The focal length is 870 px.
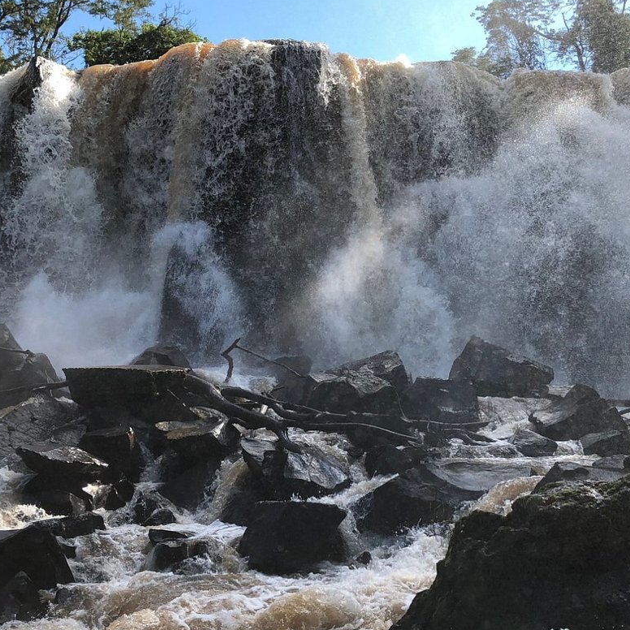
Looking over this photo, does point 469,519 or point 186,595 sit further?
point 186,595

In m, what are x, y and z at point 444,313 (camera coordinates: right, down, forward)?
(2.65, -0.02, 17.61)

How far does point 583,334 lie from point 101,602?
13.0 m

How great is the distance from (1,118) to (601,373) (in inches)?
517

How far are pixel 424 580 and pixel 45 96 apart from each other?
14.9 m

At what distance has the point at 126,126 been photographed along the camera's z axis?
60.5 ft

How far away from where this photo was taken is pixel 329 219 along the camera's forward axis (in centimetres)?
1777

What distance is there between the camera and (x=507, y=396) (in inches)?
515

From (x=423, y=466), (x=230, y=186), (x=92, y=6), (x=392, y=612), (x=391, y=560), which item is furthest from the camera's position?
(x=92, y=6)

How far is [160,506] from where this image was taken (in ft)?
28.0

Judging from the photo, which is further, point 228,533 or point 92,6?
point 92,6

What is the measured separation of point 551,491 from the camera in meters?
4.88

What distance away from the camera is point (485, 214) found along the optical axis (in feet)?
59.6

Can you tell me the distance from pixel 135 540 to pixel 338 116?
1194 centimetres

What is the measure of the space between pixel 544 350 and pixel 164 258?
307 inches

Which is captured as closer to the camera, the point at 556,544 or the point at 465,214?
the point at 556,544

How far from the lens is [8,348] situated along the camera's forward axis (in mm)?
12748

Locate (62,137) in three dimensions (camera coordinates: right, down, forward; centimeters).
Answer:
(-511, -359, 1832)

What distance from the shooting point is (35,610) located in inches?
241

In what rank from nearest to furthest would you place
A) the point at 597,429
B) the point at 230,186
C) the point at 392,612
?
the point at 392,612 → the point at 597,429 → the point at 230,186

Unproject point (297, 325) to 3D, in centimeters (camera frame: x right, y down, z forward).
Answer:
(-34, 21, 1730)

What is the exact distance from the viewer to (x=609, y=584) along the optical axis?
174 inches

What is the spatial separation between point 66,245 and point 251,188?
407 cm
